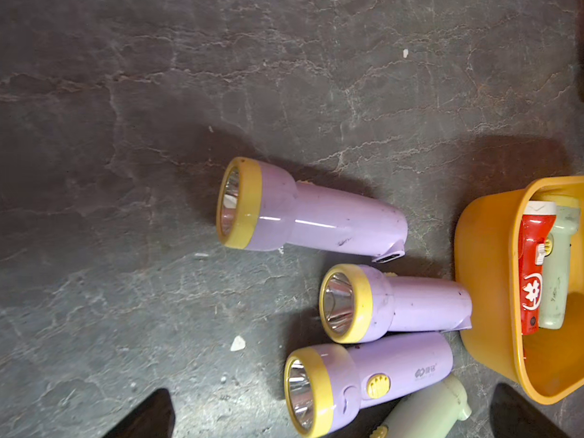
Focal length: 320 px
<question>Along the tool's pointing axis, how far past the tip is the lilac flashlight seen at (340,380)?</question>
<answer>6.0 cm</answer>
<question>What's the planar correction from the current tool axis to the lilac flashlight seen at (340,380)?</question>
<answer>right by 0.5 cm / down by 6.8 cm</answer>
